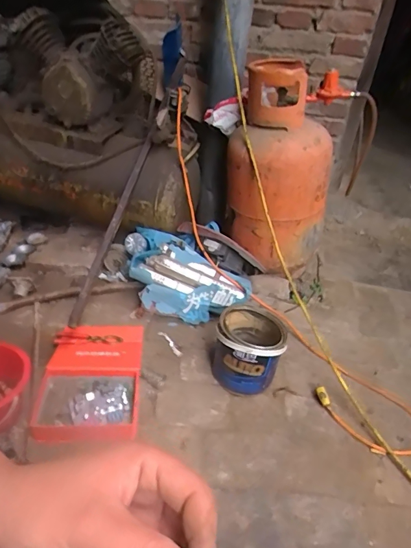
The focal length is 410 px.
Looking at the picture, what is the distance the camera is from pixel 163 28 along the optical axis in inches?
53.07

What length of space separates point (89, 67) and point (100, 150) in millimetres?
232

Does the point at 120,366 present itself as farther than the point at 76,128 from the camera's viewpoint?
No

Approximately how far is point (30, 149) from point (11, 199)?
0.845 ft

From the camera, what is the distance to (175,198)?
3.971 ft

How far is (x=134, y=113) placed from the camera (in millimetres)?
1402

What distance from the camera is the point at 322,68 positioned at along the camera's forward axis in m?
1.371

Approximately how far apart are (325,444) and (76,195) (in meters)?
1.000

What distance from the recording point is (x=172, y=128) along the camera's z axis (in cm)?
123.4

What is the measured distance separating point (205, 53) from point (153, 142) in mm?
433

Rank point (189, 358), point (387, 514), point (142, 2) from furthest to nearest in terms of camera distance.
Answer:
point (142, 2) > point (189, 358) > point (387, 514)

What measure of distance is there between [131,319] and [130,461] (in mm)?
936

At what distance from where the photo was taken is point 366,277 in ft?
4.442

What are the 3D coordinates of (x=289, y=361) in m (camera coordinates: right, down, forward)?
(0.214, 0.224, 1.034)

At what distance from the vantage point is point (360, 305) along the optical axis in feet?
4.027

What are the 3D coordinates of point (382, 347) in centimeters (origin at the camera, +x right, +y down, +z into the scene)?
(47.9, 19.9, 109.5)

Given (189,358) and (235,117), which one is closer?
(189,358)

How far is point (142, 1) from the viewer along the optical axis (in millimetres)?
1432

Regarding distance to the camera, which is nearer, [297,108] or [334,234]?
[297,108]

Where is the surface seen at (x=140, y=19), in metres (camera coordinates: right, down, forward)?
(-0.231, -0.910, 1.449)

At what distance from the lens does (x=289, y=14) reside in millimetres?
1309

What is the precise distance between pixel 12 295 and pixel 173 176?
593 mm

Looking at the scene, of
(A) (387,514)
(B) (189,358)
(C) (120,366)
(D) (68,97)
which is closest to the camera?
(A) (387,514)
